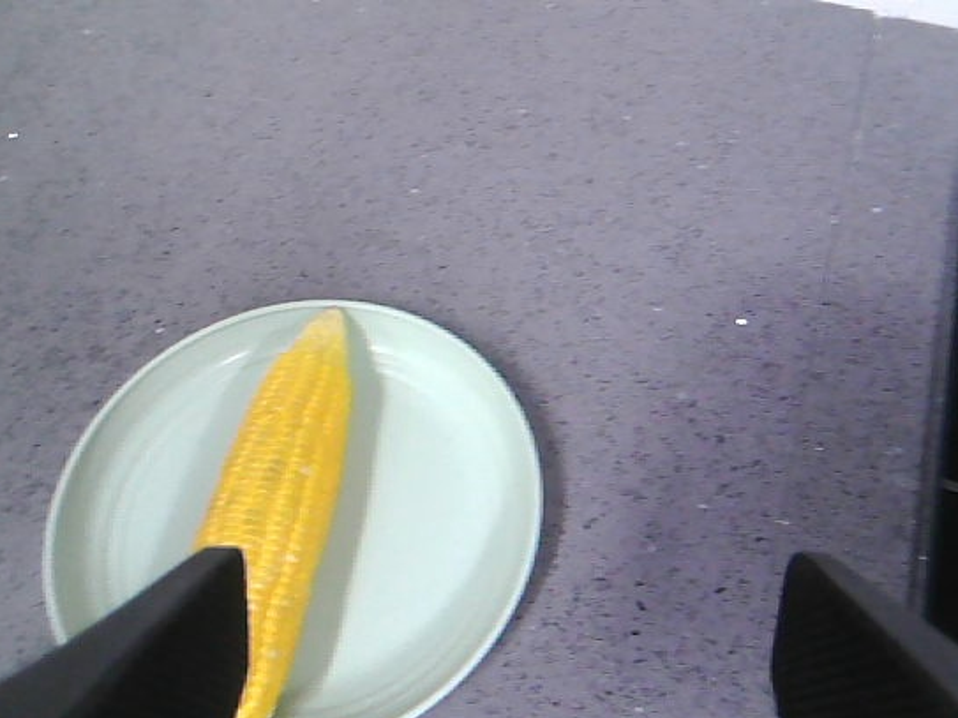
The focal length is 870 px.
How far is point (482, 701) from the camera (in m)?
0.339
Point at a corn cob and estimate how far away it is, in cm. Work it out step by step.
Location: (270, 510)
Edge pixels: (212, 503), (327, 535)
Span in the image = sqrt((327 - 212)^2 + (535 - 503)^2) = 119 px
True span: about 4.4 cm
Depth = focal length * true span / span in the image = 870 * 4.4 / 119 = 32.2 cm
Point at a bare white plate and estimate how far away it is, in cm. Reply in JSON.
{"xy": [424, 572], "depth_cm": 35.8}
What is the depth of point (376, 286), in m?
0.439
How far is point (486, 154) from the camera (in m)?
0.485
